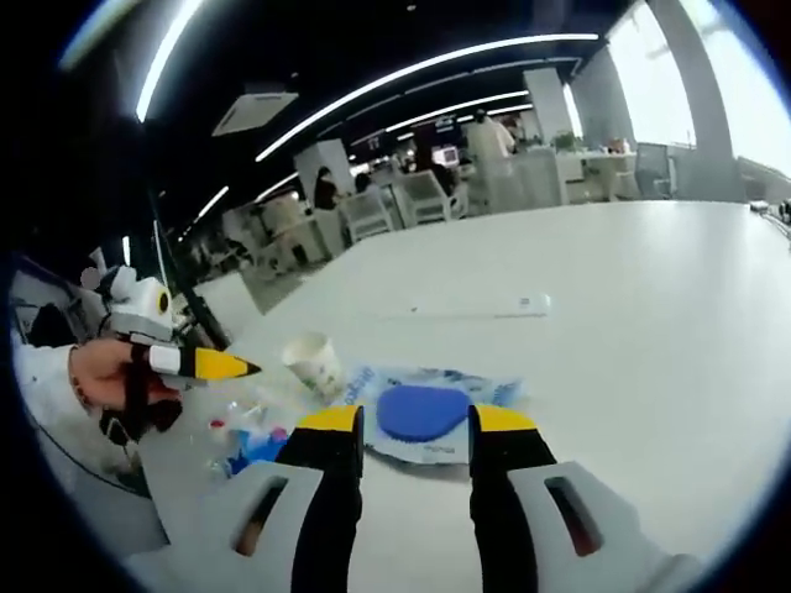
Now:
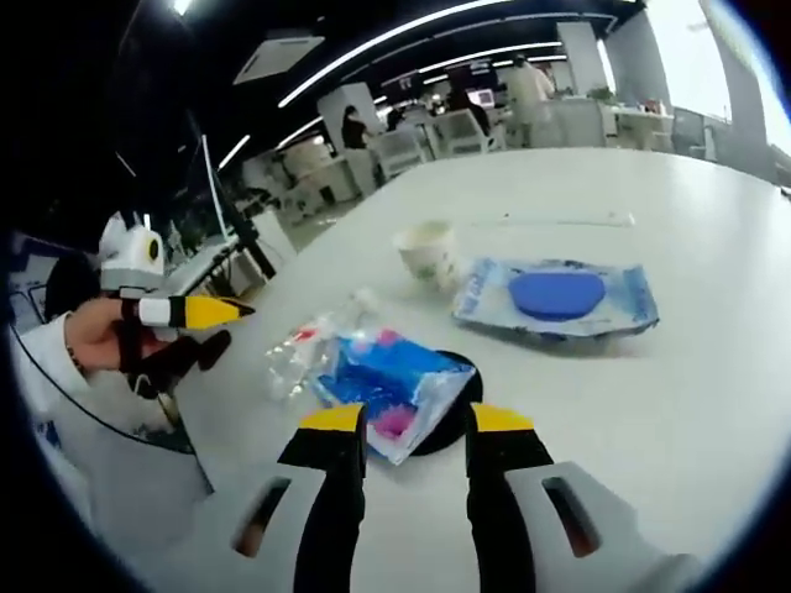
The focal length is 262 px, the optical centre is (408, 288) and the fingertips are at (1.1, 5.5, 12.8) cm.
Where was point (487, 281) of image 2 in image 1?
[361, 392]
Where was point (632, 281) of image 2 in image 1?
[497, 403]
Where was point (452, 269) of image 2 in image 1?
[333, 379]
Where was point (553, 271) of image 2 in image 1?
[425, 384]
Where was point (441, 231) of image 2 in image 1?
[321, 346]
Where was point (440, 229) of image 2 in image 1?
[320, 343]
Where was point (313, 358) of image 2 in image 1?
[226, 443]
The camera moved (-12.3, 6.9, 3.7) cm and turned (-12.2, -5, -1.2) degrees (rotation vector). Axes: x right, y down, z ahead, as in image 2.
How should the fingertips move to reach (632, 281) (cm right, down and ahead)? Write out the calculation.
Match in image 1: (497, 403)
Lens distortion: too large to triangulate
Depth ≈ 19.1 cm
Right of the camera ≈ 22.3 cm
Down from the camera ≈ -0.8 cm
From the fingertips = (right, down, depth) - fingertips = (22.3, -0.8, 19.1) - (1.1, 5.5, 12.8) = (21.2, -6.3, 6.3) cm
Would closing now pinch that exact spot? no
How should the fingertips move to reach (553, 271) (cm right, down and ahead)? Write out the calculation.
Match in image 1: (425, 384)
Lens distortion: too large to triangulate
Depth ≈ 27.4 cm
Right of the camera ≈ 16.9 cm
Down from the camera ≈ -2.1 cm
From the fingertips = (right, down, depth) - fingertips = (16.9, -2.1, 27.4) - (1.1, 5.5, 12.8) = (15.8, -7.6, 14.6) cm
Would closing now pinch that exact spot? no
